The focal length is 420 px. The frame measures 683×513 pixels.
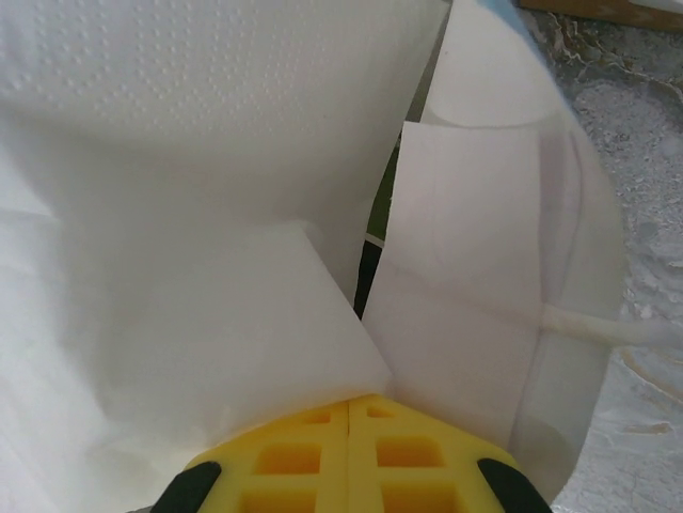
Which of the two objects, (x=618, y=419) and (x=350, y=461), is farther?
(x=618, y=419)

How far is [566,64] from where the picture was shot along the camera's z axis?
284 mm

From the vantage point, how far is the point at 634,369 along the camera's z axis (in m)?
0.260

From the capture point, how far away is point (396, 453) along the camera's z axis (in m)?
0.072

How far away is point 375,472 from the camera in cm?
6.0

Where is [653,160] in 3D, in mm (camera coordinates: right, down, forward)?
(198, -61, 263)

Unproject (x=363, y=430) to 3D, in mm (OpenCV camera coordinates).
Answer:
(4, 30, 73)

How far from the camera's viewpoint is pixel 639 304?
0.261 metres

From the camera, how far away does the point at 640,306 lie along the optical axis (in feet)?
0.855

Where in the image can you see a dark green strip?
[383,201]

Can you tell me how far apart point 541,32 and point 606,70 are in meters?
0.051

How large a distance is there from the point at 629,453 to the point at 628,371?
51mm

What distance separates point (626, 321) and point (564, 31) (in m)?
0.200

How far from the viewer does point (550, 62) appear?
28.8 cm

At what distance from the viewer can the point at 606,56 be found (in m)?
0.276

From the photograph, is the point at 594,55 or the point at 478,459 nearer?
the point at 478,459

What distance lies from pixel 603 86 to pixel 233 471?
0.322 m

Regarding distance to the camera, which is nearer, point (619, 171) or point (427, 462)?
point (427, 462)
